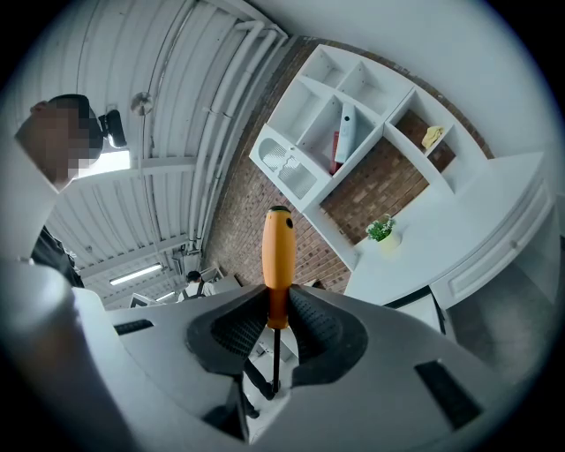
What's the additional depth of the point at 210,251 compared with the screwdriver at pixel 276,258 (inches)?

Estimated 112.1 inches.

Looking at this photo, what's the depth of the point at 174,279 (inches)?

149.8 inches or so.

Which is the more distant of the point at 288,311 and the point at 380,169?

The point at 380,169 is further away.

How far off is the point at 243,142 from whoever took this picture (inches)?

I'd say 58.3 inches.

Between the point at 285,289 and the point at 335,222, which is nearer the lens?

The point at 285,289, I think.

